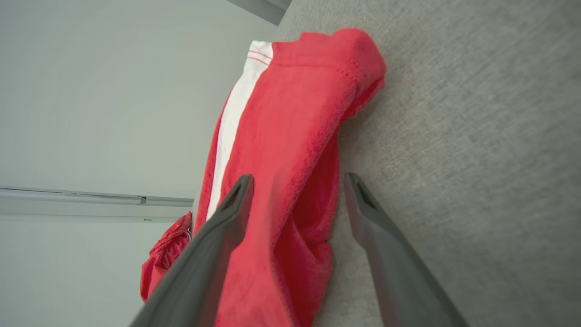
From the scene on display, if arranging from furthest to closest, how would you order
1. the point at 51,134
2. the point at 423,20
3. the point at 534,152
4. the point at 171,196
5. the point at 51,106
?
the point at 171,196, the point at 51,134, the point at 51,106, the point at 423,20, the point at 534,152

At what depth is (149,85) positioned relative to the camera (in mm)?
616

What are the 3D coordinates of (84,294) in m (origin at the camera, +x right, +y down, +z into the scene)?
(-0.771, 0.497, 0.802)

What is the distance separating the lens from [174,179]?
1.014 metres

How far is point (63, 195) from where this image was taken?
0.928m

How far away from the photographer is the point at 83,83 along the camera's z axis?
573 millimetres

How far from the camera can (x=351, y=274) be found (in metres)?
0.121

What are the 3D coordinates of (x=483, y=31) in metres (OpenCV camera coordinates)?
(0.077, -0.052, 0.086)

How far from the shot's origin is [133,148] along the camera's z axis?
31.74 inches

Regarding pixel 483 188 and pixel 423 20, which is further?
pixel 423 20

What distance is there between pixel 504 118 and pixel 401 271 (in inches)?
2.62

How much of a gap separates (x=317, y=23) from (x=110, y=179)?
1.093m

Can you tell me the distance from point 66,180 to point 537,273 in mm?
1294

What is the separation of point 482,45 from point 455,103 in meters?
0.024

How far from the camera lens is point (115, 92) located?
61.7 centimetres

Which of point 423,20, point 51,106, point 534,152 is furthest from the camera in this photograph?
point 51,106

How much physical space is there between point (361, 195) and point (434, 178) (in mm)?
32

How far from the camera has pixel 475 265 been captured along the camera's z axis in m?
0.079

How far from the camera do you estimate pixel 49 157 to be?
765 millimetres

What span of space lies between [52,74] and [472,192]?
0.842 m

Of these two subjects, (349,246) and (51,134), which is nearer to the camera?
(349,246)

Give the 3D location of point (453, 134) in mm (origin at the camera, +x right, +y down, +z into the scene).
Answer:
(67, -11, 90)

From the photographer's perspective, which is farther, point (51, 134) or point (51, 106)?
point (51, 134)
